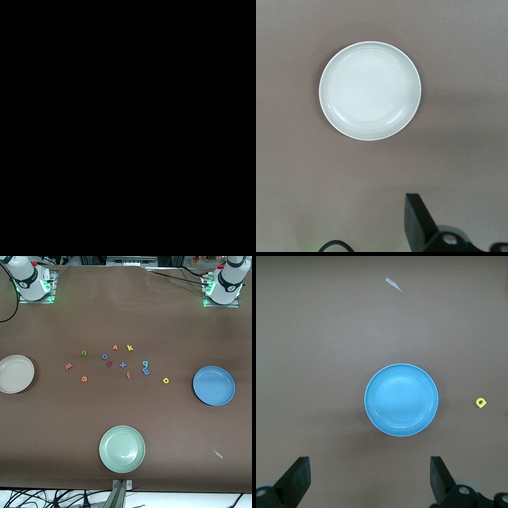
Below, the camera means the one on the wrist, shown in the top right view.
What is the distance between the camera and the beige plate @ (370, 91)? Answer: ~54.9 centimeters
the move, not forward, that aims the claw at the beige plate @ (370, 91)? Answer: right 6.4 centimeters; up 3.2 centimeters
